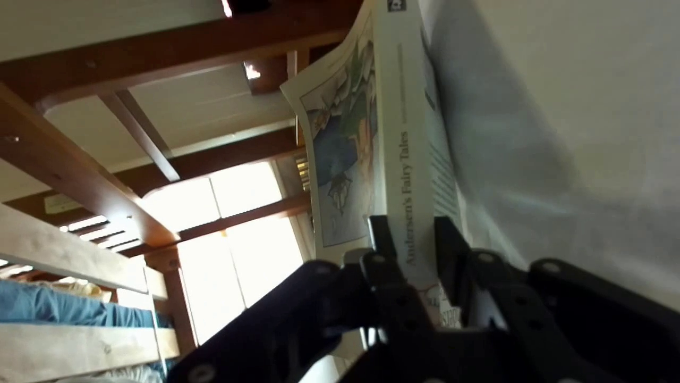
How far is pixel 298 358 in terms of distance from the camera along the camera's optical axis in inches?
4.20

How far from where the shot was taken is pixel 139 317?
379.3 centimetres

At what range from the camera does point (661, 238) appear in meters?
0.155

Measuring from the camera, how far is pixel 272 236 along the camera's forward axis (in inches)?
184.23

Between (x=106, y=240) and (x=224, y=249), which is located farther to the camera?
(x=224, y=249)

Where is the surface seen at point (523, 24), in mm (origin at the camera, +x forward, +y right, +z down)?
(189, 88, -82)

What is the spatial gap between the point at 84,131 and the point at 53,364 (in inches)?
67.07

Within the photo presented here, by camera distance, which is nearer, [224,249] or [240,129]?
[240,129]

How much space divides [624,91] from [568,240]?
8.1 cm

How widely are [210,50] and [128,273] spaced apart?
6.949ft

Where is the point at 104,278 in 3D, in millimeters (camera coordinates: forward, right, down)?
(3093, -1886, 667)

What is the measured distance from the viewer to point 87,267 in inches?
115.53

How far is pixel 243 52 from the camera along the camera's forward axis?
252.2 centimetres

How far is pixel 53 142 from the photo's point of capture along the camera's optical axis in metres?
2.392

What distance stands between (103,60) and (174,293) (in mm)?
2615

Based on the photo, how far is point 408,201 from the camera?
0.161 m

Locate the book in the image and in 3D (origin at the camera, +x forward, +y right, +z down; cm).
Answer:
(407, 160), at (16.4, 2.7, -1.4)

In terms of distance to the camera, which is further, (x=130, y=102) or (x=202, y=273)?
(x=202, y=273)
